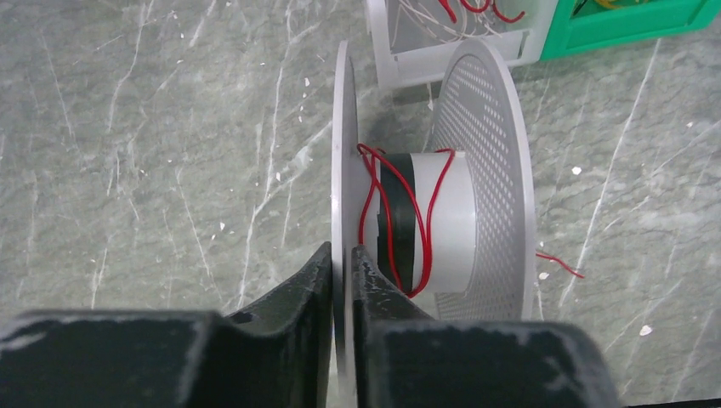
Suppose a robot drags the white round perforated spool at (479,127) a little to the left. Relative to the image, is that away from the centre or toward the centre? Toward the centre
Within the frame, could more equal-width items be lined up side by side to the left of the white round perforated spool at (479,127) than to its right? Yes
